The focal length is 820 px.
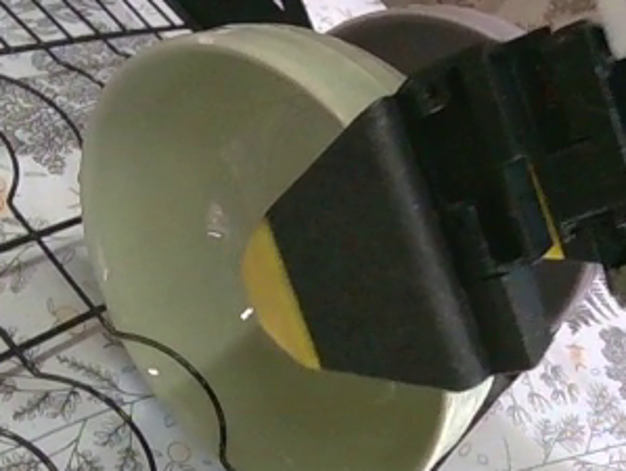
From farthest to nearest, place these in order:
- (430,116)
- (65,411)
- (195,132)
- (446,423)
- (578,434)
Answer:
(578,434), (65,411), (195,132), (446,423), (430,116)

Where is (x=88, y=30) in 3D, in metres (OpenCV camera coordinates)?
(-0.120, -0.109, 0.451)

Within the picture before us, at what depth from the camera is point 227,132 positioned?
0.274m

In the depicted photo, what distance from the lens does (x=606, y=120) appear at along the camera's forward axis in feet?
0.531

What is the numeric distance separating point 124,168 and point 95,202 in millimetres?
17

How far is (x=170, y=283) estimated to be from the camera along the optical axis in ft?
0.989

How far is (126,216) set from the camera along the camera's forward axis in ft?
0.957

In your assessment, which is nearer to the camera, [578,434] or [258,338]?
[258,338]

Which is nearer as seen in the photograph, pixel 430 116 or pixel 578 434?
pixel 430 116

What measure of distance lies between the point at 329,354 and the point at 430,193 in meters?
0.041

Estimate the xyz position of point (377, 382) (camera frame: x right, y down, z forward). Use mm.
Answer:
(22, 49, 267)

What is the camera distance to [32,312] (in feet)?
1.037

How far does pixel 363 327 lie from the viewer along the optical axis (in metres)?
0.168

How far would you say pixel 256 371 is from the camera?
301 millimetres

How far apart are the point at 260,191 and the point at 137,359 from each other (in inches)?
3.19

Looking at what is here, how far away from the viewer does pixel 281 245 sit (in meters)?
0.174

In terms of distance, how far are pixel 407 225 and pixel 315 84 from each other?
0.201 ft

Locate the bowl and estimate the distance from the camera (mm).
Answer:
(195, 195), 291 mm
